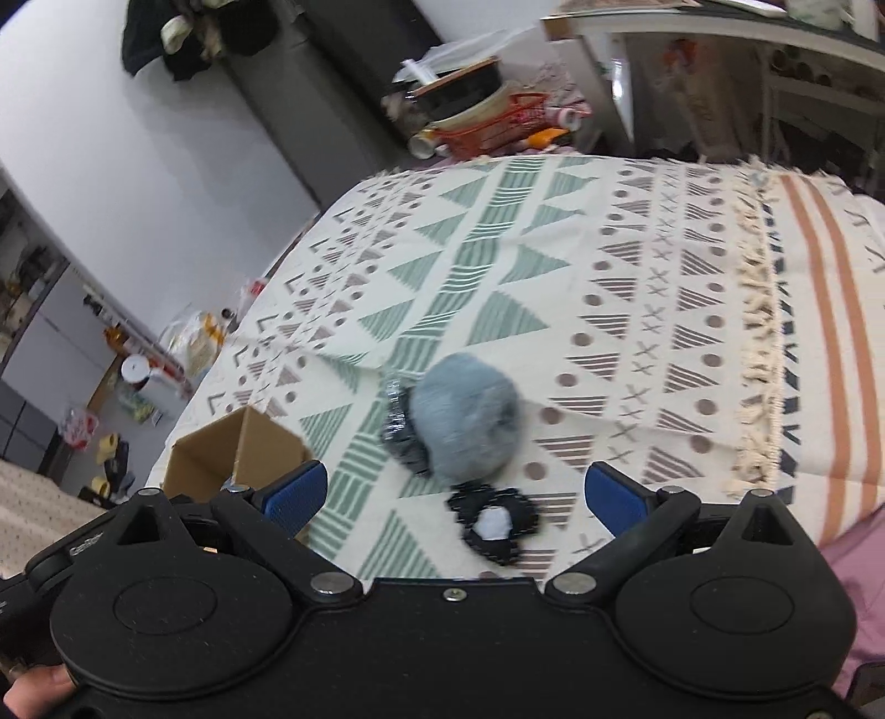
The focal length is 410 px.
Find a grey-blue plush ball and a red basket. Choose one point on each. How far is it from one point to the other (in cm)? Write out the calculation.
Grey-blue plush ball: at (465, 405), depth ≈ 27.4 cm
Red basket: at (524, 118), depth ≈ 61.1 cm
Offset across the image ≈ 46.1 cm
Depth offset = 61.1 − 27.4 = 33.7 cm
Distance = √(offset across the image² + depth offset²) = √(46.1² + 33.7²) = 57.1 cm
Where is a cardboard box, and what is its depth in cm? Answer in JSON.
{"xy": [244, 445], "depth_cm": 32.5}
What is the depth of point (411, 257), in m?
0.54
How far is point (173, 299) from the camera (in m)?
1.24
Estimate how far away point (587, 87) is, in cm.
51.4
